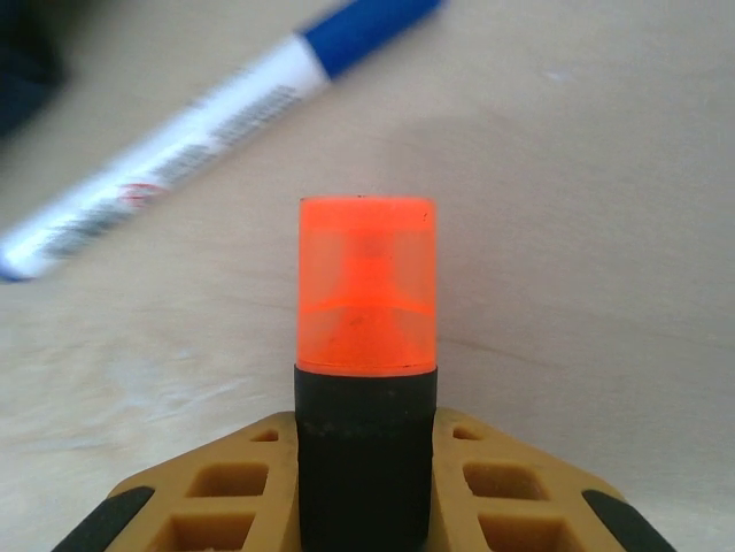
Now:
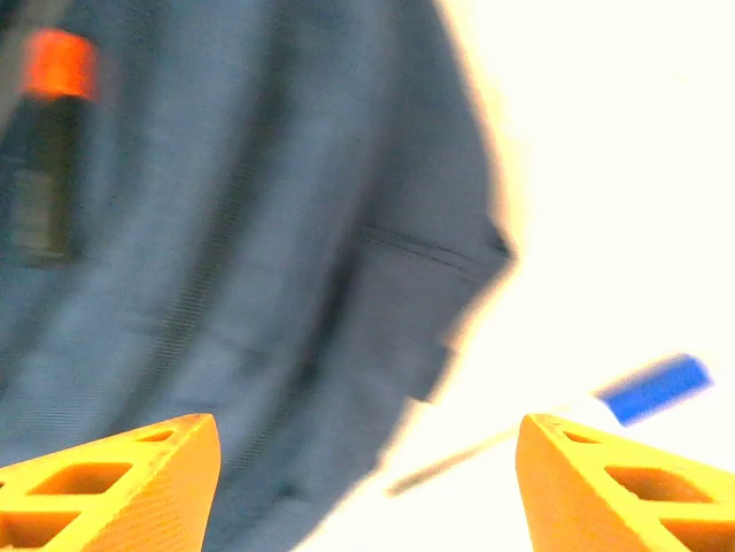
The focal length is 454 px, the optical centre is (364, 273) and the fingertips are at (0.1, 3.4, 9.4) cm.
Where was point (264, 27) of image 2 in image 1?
out of view
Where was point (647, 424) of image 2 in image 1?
[360, 80]
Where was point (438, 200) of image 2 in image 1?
out of view
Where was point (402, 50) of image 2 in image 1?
out of view
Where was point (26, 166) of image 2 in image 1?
out of view
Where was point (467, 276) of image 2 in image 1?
out of view
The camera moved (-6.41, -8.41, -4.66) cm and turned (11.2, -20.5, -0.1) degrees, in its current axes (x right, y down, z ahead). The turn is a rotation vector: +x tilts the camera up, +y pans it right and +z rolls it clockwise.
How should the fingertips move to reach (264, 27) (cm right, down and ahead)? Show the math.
In image 1: out of view, so can't triangulate
Depth by eye: about 16.4 cm
Right of the camera = (x - centre x) * depth / focal length = (264 - 364) * 16.4 / 454 = -3.6 cm
Down from the camera = (y - centre y) * depth / focal length = (27 - 273) * 16.4 / 454 = -8.9 cm
From the fingertips = (right, down, depth) - fingertips = (-3.6, -8.9, 16.4) - (0.1, 3.4, 9.4) = (-3.7, -12.3, 7.0) cm
Between the fingers? no
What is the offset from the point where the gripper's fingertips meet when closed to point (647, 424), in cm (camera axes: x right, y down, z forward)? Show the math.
In image 1: (360, 80)
Lens distortion: small
With the camera's turn undone = (360, 80) rotated by (-11.2, 20.5, 0.1) degrees = (525, 170)
Parallax in y = 170 - 424 = -254 px
Pixels from centre = 170 - 273 = -103 px
Depth = (focal length * move down - pixels from centre * move ahead) / parallax = (454 * (-8.41) - (-103) * (-4.66)) / (-254) = (-3818.14 - 479.98) / (-254) = -4298.12 / (-254) = 16.9 cm
Right of the camera = (x - centre x) * depth / focal length = (647 - 364) * 16.9 / 454 = 10.5 cm
Down from the camera = (y - centre y) * depth / focal length = (424 - 273) * 16.9 / 454 = 5.6 cm
From the fingertips = (right, down, depth) - fingertips = (10.5, 5.6, 16.9) - (0.1, 3.4, 9.4) = (10.4, 2.2, 7.5) cm
Between the fingers? no
